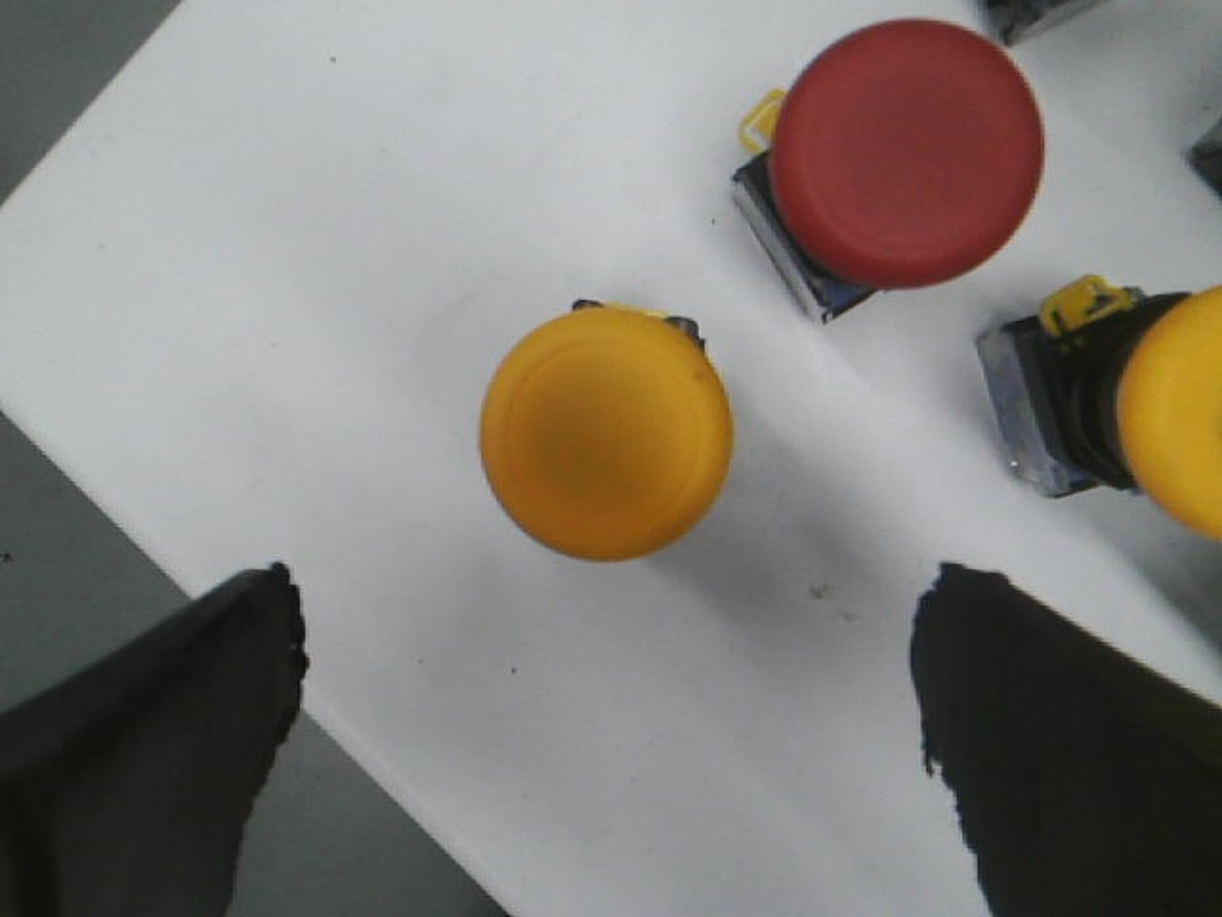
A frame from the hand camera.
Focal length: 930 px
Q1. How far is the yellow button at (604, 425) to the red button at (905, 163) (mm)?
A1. 57 millimeters.

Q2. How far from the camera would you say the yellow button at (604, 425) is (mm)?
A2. 138 millimeters.

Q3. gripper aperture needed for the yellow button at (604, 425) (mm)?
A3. 38 millimeters.

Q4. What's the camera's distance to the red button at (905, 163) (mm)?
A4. 134 millimeters.

